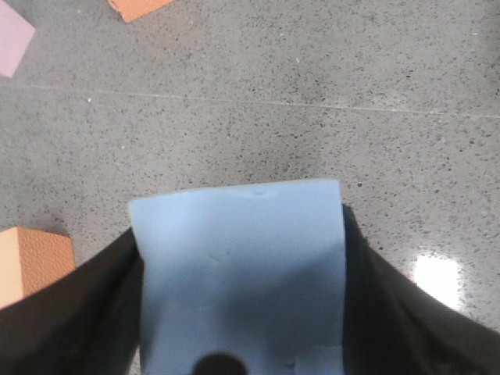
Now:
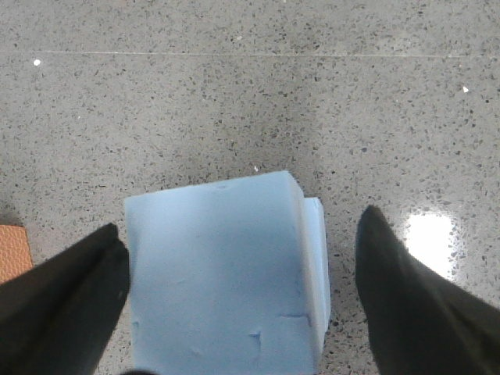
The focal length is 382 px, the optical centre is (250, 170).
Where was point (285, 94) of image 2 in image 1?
[296, 137]
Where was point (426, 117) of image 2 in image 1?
[411, 161]
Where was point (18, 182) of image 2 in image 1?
[67, 199]
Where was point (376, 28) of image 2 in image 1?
[372, 87]
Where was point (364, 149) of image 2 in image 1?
[359, 185]
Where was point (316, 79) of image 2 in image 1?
[322, 125]
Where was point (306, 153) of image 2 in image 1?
hidden
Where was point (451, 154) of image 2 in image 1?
[430, 192]
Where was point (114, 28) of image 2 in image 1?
[156, 75]
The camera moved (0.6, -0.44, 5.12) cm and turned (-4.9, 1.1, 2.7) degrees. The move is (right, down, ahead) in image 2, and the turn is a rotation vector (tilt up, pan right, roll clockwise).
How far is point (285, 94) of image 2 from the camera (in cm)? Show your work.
In image 1: (296, 137)
Lens distortion: small
Without the rotation = (296, 137) rotated by (4.9, -1.1, -2.7) degrees = (287, 102)
Disparity in y = 102 - 94 = 8 px, too small to triangulate
Depth by eye ≈ 25.5 cm
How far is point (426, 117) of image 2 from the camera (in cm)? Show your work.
In image 1: (411, 161)
Lens distortion: small
Without the rotation = (411, 161) rotated by (4.9, -1.1, -2.7) degrees = (402, 121)
Disparity in x = 402 - 426 = -24 px
Pixels from centre = 402 - 250 = 152 px
Depth = (focal length · move right - pixels from centre · move ahead) / disparity = (382 · 0.6 - 152 · 5.12) / (-24) = (229.2 - 778.24) / (-24) = -549.04 / (-24) = 22.9 cm
